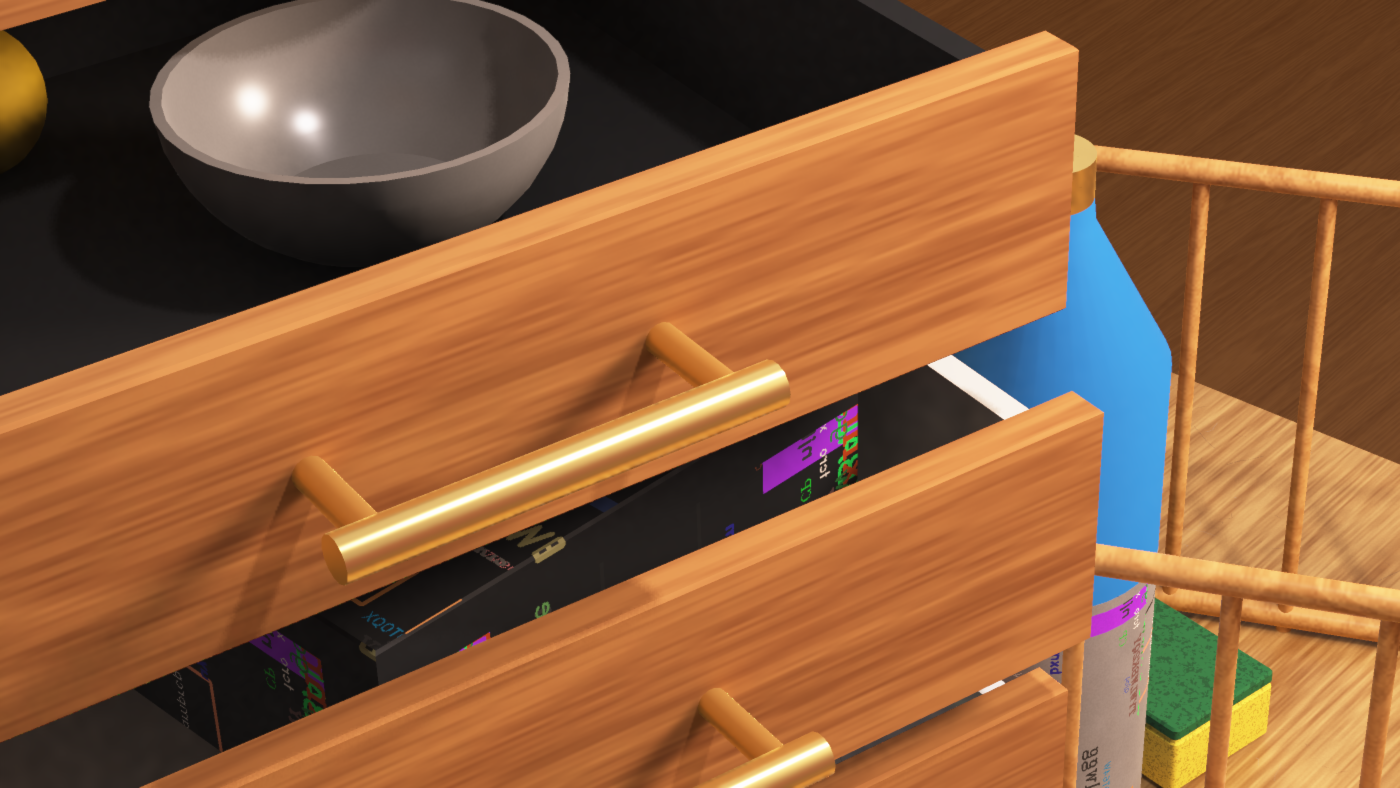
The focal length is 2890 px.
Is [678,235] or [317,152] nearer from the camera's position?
[678,235]

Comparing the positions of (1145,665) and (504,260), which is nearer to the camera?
(504,260)

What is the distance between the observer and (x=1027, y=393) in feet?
3.117

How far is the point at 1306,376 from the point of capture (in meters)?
1.157

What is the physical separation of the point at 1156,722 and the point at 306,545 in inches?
23.45

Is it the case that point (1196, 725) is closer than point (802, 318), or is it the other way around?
point (802, 318)

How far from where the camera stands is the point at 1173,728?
112.7 centimetres

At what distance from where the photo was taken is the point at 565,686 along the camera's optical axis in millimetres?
647

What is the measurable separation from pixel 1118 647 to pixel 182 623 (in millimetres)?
489

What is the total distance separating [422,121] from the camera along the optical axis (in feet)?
2.550

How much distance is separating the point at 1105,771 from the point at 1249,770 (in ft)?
0.445

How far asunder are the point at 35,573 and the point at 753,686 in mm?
187

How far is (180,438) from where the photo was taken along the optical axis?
0.575m

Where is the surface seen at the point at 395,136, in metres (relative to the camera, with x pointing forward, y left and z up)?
(0.777, 0.082, 0.069)

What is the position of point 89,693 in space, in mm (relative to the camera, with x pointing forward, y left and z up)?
(591, 125, -61)

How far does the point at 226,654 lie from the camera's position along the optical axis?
695 mm

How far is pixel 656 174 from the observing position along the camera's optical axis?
626mm
